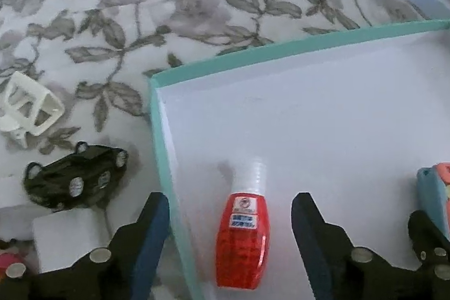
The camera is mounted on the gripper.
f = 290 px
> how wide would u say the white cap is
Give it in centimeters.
That'd be about 1.8 cm.
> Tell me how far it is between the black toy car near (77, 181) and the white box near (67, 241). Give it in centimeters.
That's roughly 4.1 cm.
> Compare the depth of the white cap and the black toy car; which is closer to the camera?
The black toy car is nearer.
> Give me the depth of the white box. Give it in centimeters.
It's 13.6 cm away.
